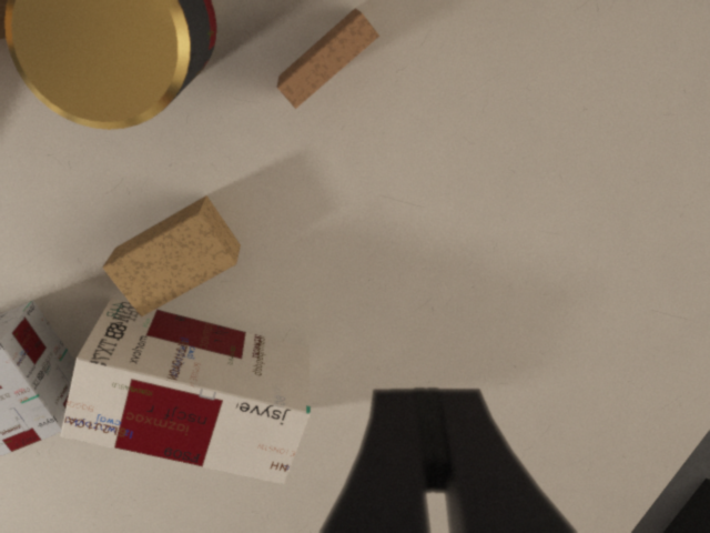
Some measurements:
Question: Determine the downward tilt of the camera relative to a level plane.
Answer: 66 deg

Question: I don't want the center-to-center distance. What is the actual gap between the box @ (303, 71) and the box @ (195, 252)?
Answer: 8 cm

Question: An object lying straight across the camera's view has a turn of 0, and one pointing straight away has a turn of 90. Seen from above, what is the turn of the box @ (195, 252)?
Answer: 29 deg

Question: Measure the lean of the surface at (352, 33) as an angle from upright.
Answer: 90 deg

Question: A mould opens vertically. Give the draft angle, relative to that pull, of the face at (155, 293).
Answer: 90 deg

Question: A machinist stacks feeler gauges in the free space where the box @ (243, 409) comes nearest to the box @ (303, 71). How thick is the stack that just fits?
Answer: 16 cm

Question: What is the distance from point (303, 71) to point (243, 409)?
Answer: 19 cm

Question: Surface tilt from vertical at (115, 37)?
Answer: 90 deg

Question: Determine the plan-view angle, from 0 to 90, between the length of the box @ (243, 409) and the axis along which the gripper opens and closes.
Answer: 19 deg

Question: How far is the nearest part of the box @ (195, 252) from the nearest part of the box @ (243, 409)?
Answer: 1 cm

